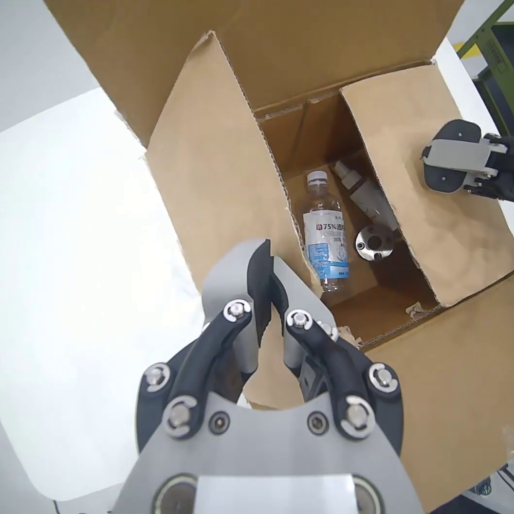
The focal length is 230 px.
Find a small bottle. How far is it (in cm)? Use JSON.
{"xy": [324, 227], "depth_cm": 30.5}
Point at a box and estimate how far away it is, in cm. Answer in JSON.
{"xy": [300, 86], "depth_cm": 20.2}
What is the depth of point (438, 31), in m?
0.20
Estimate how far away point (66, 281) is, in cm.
33.5
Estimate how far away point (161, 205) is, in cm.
35.6
